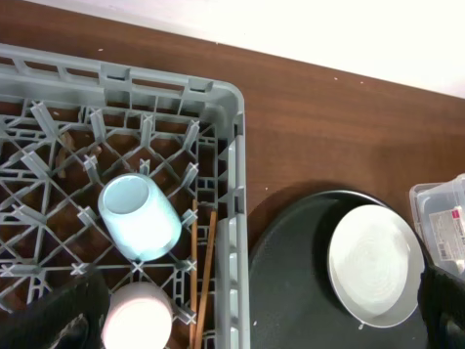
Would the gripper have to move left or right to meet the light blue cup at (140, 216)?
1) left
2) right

1

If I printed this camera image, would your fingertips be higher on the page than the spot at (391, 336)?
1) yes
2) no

1

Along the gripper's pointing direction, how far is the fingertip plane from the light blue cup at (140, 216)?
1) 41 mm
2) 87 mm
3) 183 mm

3

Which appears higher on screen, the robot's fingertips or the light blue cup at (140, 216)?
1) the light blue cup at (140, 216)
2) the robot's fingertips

1

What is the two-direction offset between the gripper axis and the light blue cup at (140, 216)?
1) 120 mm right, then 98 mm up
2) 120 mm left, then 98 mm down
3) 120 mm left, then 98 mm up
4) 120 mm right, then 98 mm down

2

